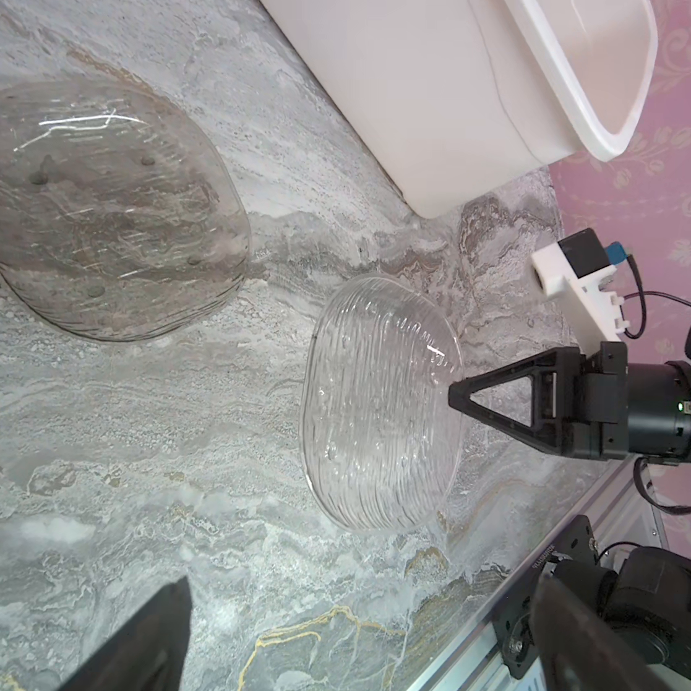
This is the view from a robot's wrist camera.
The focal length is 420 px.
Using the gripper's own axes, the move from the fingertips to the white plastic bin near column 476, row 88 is 8 cm right, 12 cm up and 28 cm forward.
